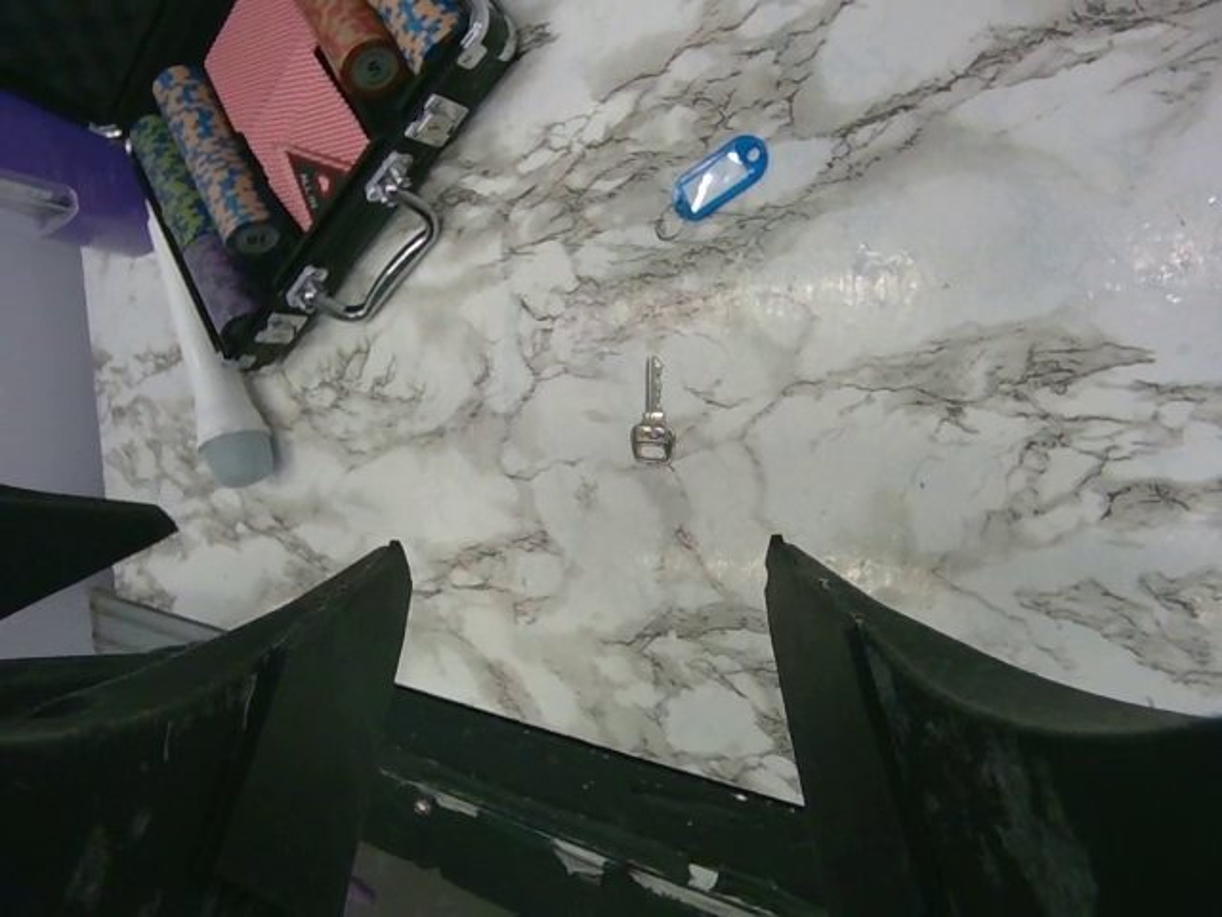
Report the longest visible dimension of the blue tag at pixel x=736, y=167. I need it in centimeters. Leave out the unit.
5
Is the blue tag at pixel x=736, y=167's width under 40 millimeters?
Yes.
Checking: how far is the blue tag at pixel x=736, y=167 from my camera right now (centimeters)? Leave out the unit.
33
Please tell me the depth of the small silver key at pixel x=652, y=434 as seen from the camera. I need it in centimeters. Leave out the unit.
38
